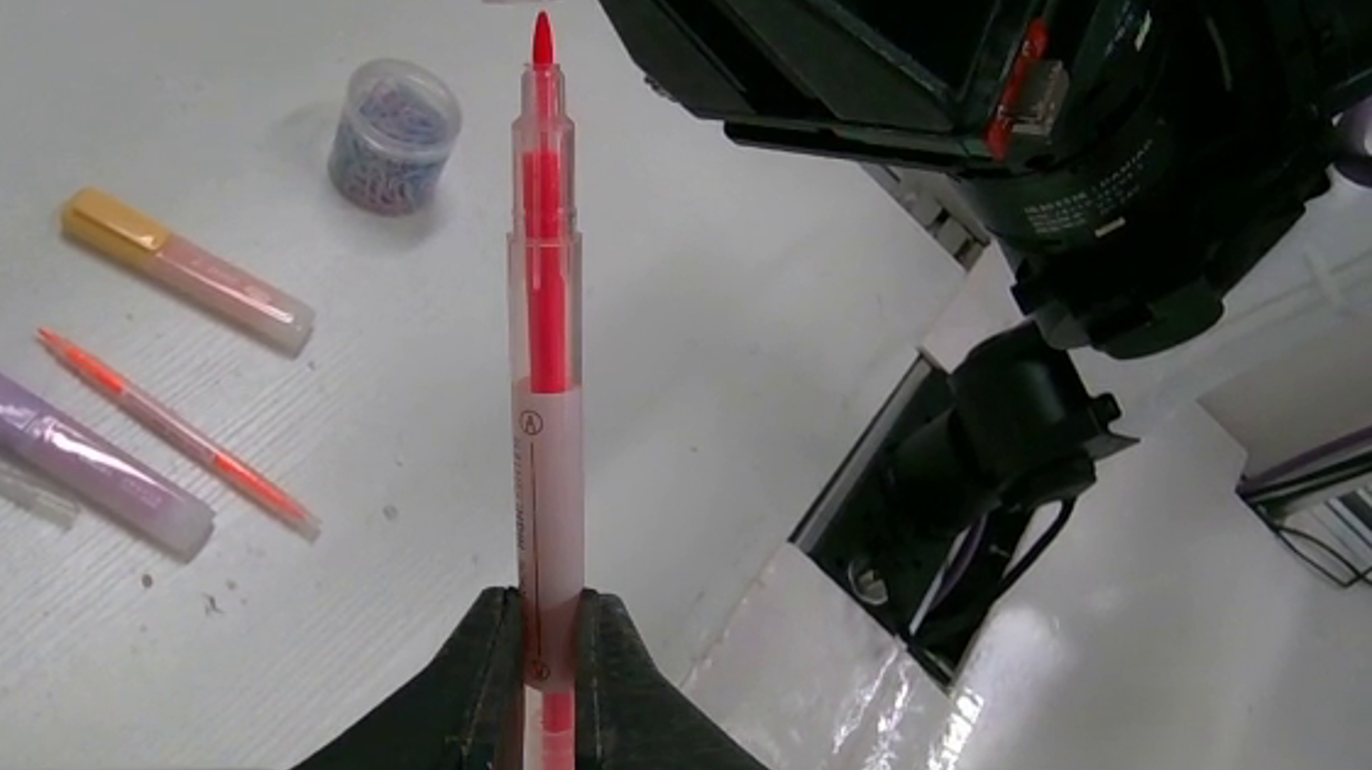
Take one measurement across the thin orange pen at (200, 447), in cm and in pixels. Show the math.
True span ≈ 14.5 cm
Opposite edges: (39, 336), (319, 530)
Span in pixels = sqrt((319 - 39)^2 + (530 - 336)^2) = 341 px
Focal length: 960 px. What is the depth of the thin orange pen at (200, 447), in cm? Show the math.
Depth = focal length * true span / span in pixels = 960 * 14.5 / 341 = 40.8 cm
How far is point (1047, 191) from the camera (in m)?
0.216
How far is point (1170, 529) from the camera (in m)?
0.688
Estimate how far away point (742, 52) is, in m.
0.144
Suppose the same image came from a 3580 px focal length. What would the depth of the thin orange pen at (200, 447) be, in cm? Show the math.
Depth = focal length * true span / span in pixels = 3580 * 14.5 / 341 = 152.2 cm
